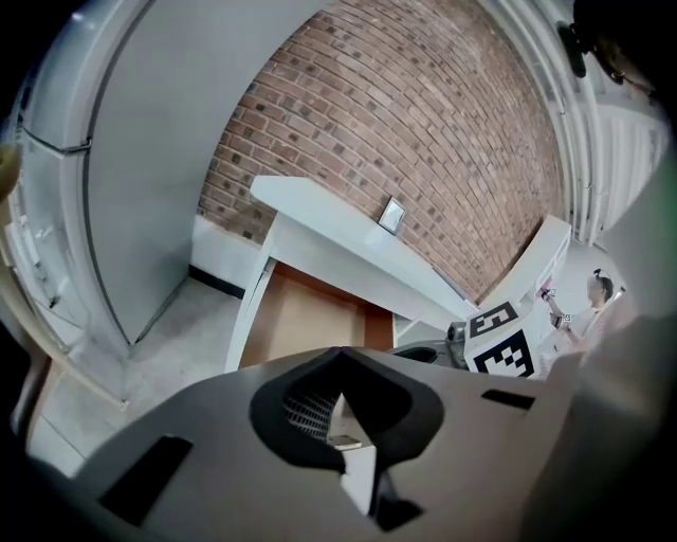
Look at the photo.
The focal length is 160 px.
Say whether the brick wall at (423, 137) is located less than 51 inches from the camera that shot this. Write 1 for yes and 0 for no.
1

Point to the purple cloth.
This image doesn't seem to have a purple cloth in it.

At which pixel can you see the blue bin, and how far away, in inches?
This image doesn't seem to have a blue bin in it.

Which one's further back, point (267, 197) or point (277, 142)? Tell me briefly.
Probably point (277, 142).

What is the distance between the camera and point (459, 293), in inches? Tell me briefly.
18.2 inches or so.

